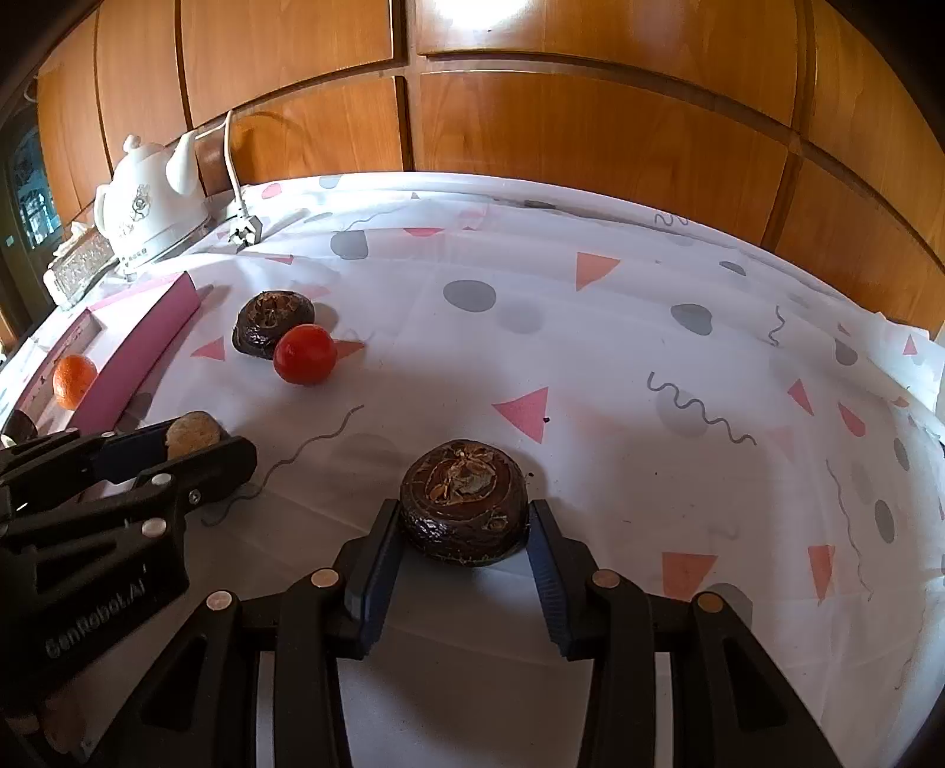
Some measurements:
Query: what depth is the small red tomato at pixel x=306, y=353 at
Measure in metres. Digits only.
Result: 0.150
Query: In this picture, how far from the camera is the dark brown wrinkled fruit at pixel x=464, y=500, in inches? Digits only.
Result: 4.1
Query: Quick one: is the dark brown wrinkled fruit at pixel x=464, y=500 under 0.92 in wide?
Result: No.
